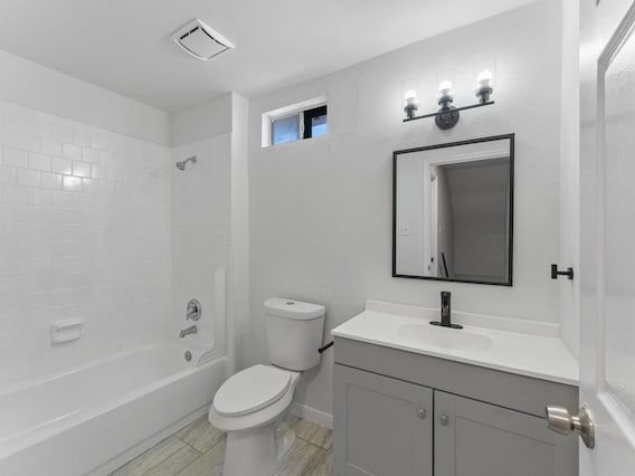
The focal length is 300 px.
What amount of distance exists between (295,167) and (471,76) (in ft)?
3.86

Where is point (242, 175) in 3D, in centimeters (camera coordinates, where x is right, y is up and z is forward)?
(-60, 49, 240)

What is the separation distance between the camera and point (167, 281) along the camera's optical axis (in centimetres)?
271

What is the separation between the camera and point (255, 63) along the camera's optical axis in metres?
1.94

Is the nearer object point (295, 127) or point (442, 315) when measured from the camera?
point (442, 315)

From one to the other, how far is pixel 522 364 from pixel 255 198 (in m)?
1.94

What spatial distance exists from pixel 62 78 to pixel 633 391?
3.00m

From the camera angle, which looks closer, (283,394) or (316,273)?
(283,394)

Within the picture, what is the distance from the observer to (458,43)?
1.64 meters

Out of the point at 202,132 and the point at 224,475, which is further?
the point at 202,132

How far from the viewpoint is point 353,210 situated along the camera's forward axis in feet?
6.41

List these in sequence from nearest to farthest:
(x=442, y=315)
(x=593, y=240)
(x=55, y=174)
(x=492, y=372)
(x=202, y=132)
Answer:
(x=593, y=240), (x=492, y=372), (x=442, y=315), (x=55, y=174), (x=202, y=132)

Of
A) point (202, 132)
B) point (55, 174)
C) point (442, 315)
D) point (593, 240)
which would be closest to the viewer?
point (593, 240)

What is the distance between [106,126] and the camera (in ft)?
7.47

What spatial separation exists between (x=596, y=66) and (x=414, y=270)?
4.15ft

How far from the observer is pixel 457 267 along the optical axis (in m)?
1.65

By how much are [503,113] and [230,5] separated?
4.74 ft

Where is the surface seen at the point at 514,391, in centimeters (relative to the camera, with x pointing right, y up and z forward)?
(72, -56, 112)

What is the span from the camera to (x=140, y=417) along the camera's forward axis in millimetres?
1786

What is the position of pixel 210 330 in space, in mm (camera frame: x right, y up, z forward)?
(-863, -744, 2430)

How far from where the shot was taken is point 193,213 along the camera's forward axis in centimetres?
257

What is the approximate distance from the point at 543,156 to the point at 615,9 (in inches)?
42.3

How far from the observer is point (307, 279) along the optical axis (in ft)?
6.98
